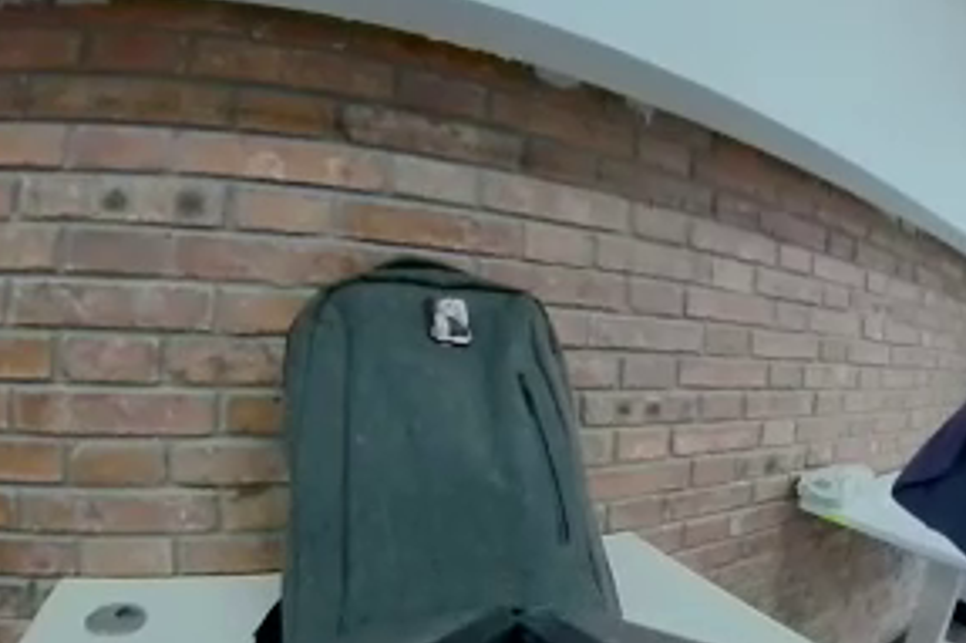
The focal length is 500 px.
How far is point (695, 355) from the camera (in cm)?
80.9
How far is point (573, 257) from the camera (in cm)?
69.5
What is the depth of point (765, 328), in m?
0.877
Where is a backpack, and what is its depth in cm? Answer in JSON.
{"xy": [429, 476], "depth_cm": 39.5}
